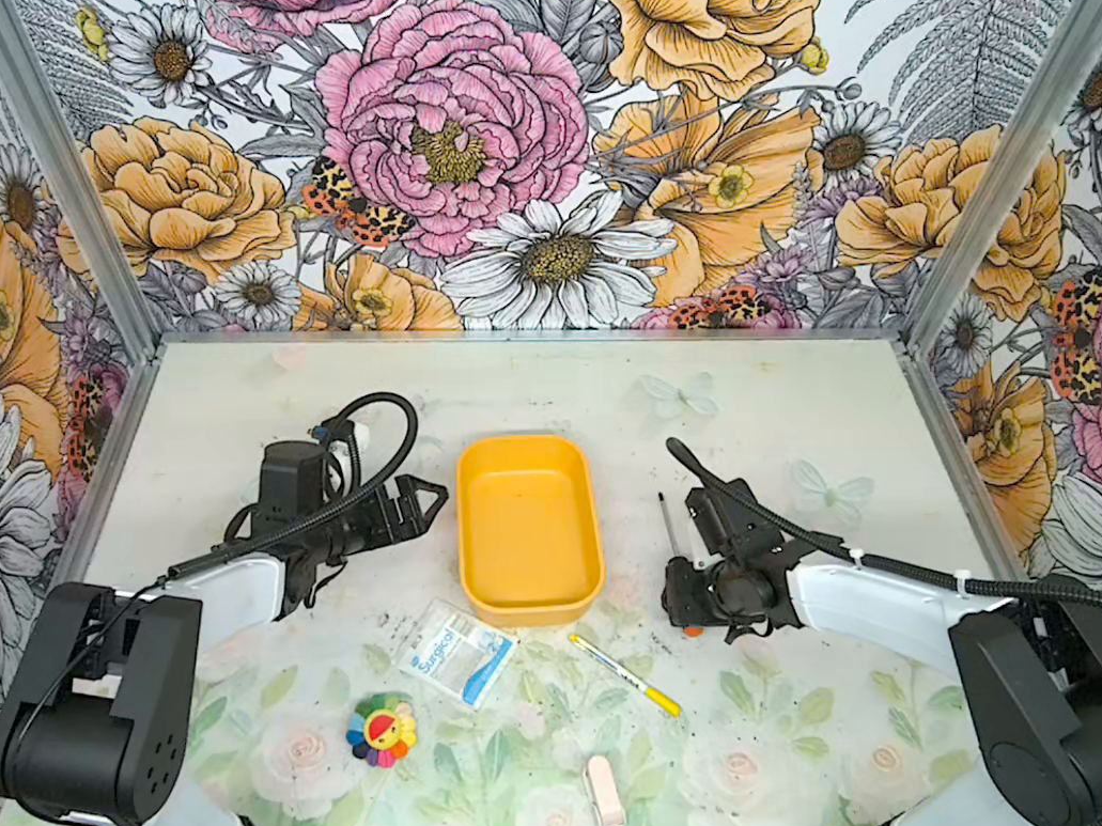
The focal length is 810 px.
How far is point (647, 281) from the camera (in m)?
1.21
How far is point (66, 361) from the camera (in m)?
1.07
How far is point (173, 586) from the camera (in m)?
0.54
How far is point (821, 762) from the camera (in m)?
0.85
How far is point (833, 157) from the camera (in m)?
1.05
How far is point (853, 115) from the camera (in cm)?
101.0
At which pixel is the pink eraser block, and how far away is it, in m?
(609, 806), 0.791 m
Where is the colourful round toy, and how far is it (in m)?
(383, 729), 0.849 m
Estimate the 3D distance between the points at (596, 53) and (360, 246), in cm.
41.5
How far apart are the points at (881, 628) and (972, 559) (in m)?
0.52
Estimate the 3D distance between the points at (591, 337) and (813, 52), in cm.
50.3
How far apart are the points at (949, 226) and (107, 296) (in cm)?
120.1
